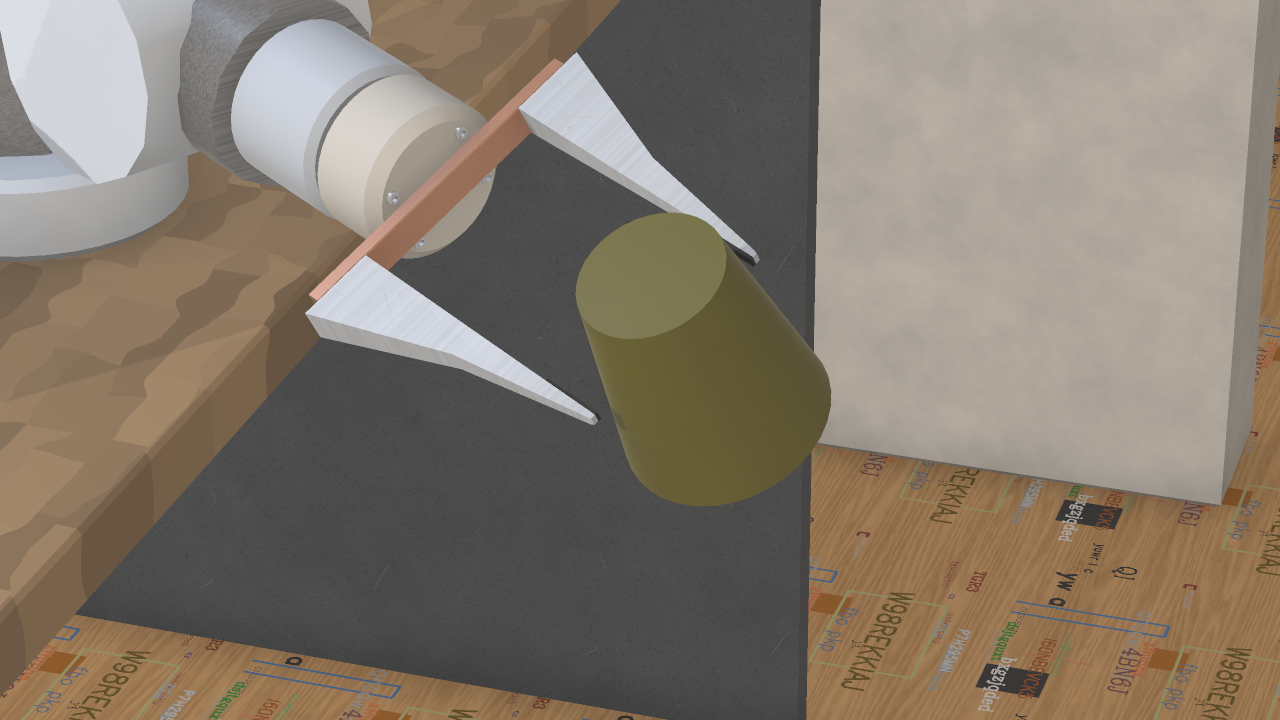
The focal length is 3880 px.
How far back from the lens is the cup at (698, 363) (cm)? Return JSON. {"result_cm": 124}
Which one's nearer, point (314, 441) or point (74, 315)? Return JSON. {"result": "point (74, 315)"}
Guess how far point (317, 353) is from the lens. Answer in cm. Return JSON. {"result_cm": 234}
